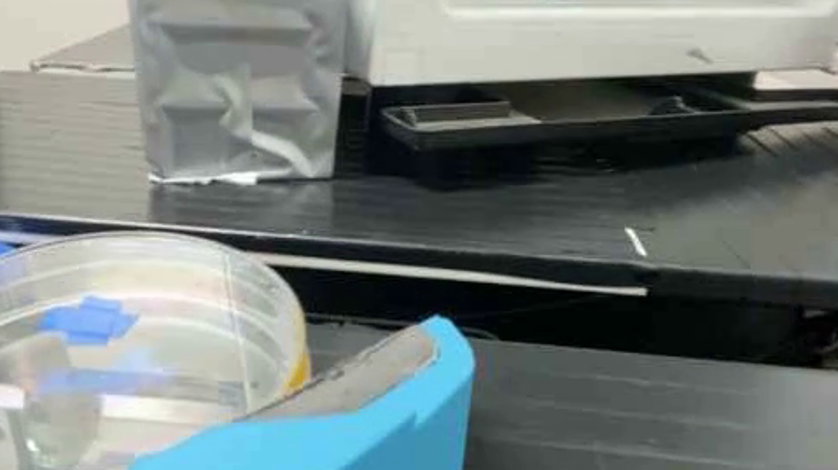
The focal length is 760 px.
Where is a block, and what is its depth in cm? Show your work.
Pixel: (238, 51)
Edge pixels: (131, 40), (345, 44)
Size in pixels = √((345 − 131)² + (44 − 40)²) = 214 px
True size ≈ 9.3 cm
Distance from the camera = focal length × true size / size in pixels = 760 × 9.3 / 214 = 33.0 cm
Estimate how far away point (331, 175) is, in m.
0.366
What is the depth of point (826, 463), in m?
0.170
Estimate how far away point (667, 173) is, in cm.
38.1
